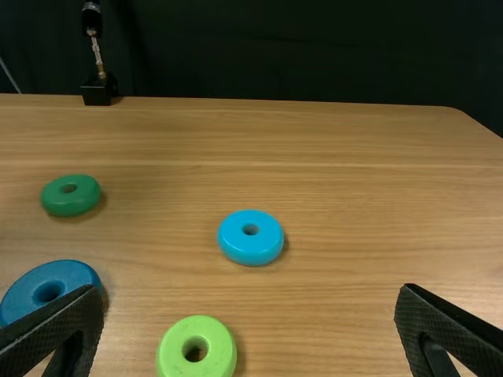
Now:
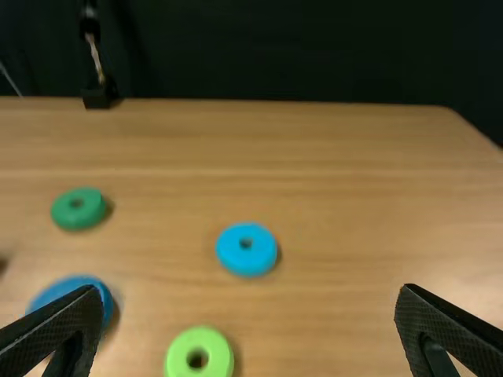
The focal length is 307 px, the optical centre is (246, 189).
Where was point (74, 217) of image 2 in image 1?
[65, 203]
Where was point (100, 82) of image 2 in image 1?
[101, 77]
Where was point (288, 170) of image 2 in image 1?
[293, 163]
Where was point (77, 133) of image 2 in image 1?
[74, 126]
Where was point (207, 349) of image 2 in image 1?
[205, 340]
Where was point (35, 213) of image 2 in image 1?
[25, 200]
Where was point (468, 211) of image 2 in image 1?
[483, 204]
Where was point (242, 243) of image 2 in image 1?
[246, 230]
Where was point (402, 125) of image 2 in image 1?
[408, 123]
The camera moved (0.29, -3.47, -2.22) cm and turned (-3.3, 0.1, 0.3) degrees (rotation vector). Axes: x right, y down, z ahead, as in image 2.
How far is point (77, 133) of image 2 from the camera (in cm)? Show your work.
Match in image 1: (74, 126)
Lens distortion: small
Without the rotation = (74, 126) rotated by (3.3, -0.1, -0.3) degrees = (71, 108)
Shift in y = 108 - 133 = -25 px
Pixels from centre = 108 - 189 = -81 px
Depth = (focal length * move down - pixels from centre * move ahead) / shift = (307 * (-3.47) - (-81) * (-2.22)) / (-25) = (-1065.29 - 179.82) / (-25) = -1245.11 / (-25) = 49.8 cm
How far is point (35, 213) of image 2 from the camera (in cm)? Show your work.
Match in image 1: (25, 200)
Lens distortion: small
Without the rotation = (25, 200) rotated by (3.3, -0.1, -0.3) degrees = (24, 183)
Shift in y = 183 - 213 = -30 px
Pixels from centre = 183 - 189 = -6 px
Depth = (focal length * move down - pixels from centre * move ahead) / shift = (307 * (-3.47) - (-6) * (-2.22)) / (-30) = (-1065.29 - 13.32) / (-30) = -1078.61 / (-30) = 36.0 cm
